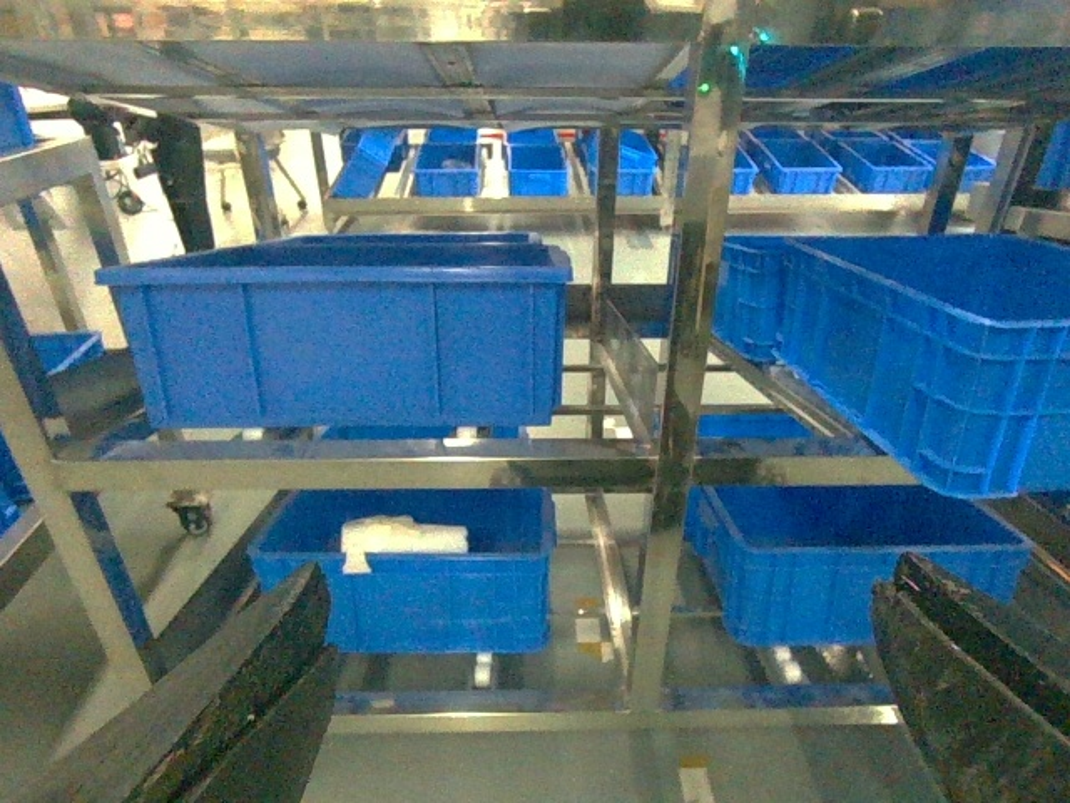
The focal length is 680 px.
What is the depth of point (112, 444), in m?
0.711
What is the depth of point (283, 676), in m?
0.083
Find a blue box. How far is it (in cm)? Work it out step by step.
Location: (480, 601)
Opposite edges: (254, 570), (547, 570)
Span in the image = 547 - 254 = 293 px
True span ~ 40.2 cm
Depth = focal length * true span / span in the image = 680 * 40.2 / 293 = 93.3 cm
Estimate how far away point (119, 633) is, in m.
0.808
